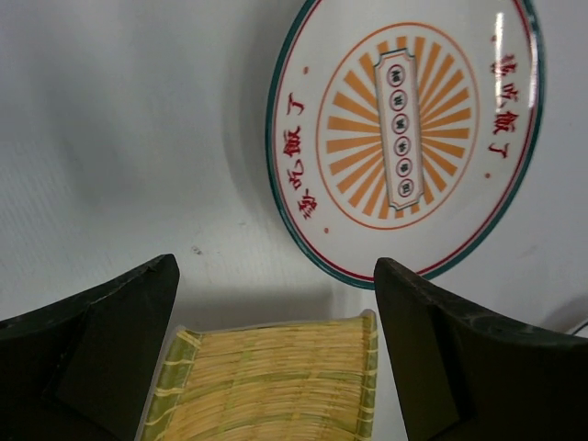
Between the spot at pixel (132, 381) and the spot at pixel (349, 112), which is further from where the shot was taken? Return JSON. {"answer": "spot at pixel (349, 112)"}
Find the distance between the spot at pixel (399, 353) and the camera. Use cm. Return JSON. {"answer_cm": 11.7}
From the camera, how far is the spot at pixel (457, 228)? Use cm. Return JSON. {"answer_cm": 25.9}
